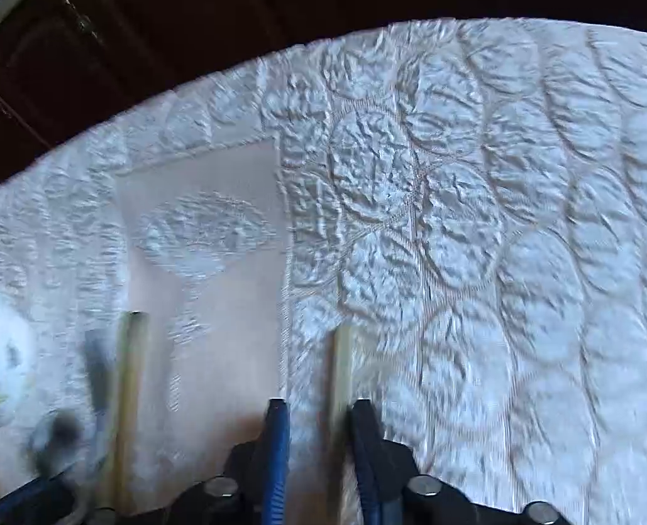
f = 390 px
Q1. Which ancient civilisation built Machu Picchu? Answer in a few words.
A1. The Inca

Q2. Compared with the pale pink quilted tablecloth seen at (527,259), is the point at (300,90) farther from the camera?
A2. Yes

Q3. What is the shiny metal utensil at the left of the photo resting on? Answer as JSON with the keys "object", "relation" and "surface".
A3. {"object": "metal utensil", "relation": "on", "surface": "tablecloth"}

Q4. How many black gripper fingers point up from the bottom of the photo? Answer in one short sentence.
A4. There are two black gripper fingers.

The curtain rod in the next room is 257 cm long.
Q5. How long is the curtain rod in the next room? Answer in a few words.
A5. 257 cm

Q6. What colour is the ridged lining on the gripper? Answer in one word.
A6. Blue

